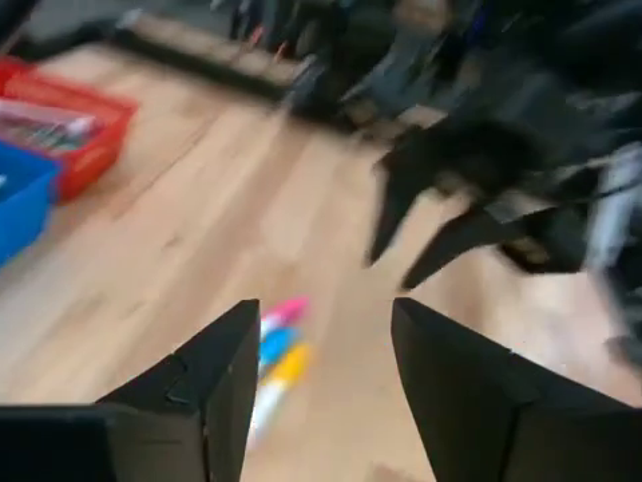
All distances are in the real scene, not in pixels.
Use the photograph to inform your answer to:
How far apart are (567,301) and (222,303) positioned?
35.0 cm

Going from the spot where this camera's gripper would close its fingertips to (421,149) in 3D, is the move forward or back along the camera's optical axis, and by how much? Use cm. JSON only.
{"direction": "forward", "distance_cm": 16.3}

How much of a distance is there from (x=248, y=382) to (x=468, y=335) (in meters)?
0.044

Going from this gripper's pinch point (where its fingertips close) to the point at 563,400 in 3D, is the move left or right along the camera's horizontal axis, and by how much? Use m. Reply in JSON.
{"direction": "right", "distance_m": 0.031}

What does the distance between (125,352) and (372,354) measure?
174 millimetres

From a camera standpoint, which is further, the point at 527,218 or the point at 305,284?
the point at 305,284

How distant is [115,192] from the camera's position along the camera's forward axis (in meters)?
0.383

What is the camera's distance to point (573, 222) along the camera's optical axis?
0.284 metres

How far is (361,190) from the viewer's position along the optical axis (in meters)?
0.507

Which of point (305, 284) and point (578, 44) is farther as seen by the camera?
point (305, 284)

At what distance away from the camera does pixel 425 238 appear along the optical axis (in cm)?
46.8

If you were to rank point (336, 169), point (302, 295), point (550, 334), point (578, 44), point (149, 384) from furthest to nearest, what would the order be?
point (336, 169) → point (550, 334) → point (302, 295) → point (578, 44) → point (149, 384)

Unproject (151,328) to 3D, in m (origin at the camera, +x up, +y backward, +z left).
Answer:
(-0.060, -0.286, 0.115)

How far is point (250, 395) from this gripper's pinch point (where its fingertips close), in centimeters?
2.9

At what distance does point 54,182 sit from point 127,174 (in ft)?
0.364

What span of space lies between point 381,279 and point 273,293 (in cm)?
10.7

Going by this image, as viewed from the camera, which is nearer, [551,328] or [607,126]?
[607,126]

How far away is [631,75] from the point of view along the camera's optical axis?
24.2 centimetres

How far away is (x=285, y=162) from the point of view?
1.667 ft

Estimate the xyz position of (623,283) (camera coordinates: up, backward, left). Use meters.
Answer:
(-0.060, -0.643, -0.430)

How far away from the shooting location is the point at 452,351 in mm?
78

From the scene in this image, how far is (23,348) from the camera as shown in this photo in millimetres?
247

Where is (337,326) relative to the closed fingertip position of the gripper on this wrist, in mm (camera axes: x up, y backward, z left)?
(-46, -229, -10)

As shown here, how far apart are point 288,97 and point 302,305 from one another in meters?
0.367

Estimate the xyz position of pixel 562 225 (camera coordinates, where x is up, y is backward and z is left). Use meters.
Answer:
(0.010, -0.281, -0.151)

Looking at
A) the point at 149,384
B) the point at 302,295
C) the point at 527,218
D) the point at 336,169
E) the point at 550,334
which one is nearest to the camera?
the point at 149,384

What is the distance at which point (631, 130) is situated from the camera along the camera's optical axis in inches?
9.66
